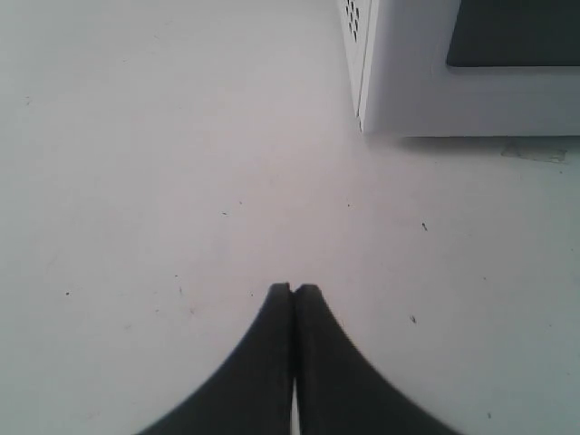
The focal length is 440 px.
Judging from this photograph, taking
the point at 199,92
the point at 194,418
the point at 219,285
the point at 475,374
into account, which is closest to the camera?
the point at 194,418

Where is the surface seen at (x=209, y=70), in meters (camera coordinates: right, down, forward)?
(-0.083, -0.135, 0.473)

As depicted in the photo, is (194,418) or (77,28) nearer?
(194,418)

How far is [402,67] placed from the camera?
11.52 inches

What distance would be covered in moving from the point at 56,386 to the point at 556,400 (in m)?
0.245

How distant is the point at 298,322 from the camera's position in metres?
0.094

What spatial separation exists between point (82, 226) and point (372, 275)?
0.196 metres

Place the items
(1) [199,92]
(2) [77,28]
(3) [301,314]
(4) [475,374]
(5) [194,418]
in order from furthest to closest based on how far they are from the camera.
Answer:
1. (2) [77,28]
2. (1) [199,92]
3. (4) [475,374]
4. (3) [301,314]
5. (5) [194,418]

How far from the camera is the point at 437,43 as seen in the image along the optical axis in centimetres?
28.5

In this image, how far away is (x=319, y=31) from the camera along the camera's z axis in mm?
543

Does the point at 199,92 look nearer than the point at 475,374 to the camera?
No

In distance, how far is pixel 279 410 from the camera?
6.5cm

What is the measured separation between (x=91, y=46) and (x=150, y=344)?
0.405 meters

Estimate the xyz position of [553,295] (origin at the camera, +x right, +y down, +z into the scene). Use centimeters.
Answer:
(15.3, 5.7, 26.1)

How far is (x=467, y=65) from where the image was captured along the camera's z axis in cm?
30.3

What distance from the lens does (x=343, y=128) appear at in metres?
0.393

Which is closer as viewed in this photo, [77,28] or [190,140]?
[190,140]

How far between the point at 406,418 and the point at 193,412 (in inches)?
1.18

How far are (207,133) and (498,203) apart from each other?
0.238 meters

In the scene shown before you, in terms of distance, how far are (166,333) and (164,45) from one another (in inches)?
14.84

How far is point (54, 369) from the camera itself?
0.759 ft

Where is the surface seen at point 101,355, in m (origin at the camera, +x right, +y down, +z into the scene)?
(-0.098, 0.083, 0.236)

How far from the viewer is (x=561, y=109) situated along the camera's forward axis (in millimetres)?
346
